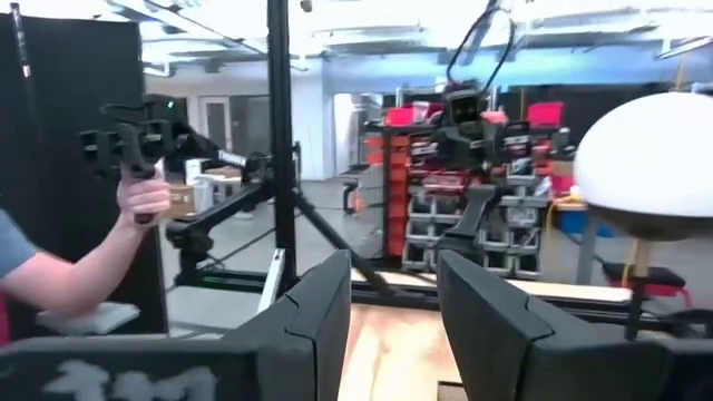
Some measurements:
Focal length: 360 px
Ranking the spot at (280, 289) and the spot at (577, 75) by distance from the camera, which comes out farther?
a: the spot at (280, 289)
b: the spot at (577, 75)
b: the spot at (577, 75)

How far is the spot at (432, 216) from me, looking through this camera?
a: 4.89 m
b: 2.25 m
b: 2.25 m

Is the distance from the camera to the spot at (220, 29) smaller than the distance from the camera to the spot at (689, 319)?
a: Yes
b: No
b: No

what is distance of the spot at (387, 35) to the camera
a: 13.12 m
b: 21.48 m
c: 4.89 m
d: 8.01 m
c: 4.89 m

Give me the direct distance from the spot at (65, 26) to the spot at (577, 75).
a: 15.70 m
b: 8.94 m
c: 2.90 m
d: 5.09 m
d: 5.09 m

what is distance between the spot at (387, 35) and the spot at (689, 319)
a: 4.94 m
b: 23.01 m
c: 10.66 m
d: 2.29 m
a: 4.94 m

